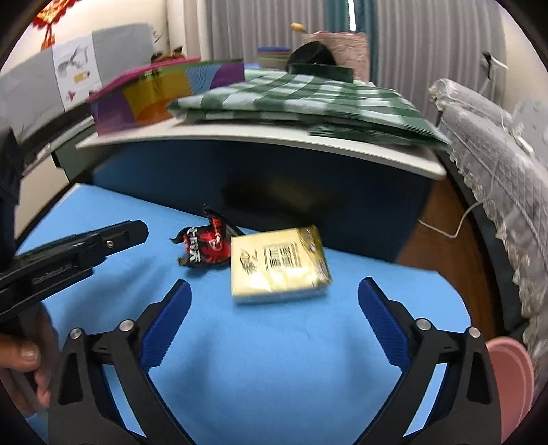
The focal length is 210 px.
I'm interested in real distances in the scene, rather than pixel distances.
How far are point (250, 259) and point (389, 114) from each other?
160mm

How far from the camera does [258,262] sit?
0.507 feet

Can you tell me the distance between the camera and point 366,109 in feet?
0.459

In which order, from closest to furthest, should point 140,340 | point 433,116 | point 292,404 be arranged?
point 140,340 < point 292,404 < point 433,116

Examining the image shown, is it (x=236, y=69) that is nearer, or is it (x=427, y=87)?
(x=236, y=69)

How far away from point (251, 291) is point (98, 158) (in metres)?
0.352

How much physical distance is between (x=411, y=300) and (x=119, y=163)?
1.288ft

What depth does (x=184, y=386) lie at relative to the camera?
107mm

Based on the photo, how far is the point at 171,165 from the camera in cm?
20.0

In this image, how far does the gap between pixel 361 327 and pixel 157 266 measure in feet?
0.631

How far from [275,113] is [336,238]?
12.0cm

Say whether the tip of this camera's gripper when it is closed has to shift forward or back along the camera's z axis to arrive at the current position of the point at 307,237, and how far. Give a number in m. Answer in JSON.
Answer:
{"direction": "forward", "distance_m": 0.037}

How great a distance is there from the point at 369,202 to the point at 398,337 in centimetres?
10.7

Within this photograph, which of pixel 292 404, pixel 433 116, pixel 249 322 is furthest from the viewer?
pixel 433 116

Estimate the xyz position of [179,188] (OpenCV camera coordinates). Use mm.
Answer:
(-107, -41, 220)

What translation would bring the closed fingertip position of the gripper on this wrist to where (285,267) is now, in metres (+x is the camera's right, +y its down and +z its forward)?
(0.007, -0.006, 0.021)

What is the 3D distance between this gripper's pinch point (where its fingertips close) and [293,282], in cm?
2.0

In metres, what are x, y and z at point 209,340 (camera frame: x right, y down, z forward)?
(-0.048, 0.086, 0.135)

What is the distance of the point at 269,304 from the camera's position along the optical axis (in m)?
0.157

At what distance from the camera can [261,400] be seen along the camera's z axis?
0.103m

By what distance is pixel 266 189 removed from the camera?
0.177 metres

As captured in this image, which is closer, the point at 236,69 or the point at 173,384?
the point at 173,384

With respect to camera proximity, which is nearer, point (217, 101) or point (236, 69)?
point (217, 101)

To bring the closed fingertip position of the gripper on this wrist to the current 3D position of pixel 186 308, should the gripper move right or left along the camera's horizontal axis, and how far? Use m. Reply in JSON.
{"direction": "left", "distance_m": 0.048}

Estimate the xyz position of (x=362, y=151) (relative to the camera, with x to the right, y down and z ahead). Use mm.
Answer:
(59, -48, 125)

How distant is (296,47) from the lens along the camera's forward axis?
4.461ft

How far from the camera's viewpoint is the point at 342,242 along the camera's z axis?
0.605 ft
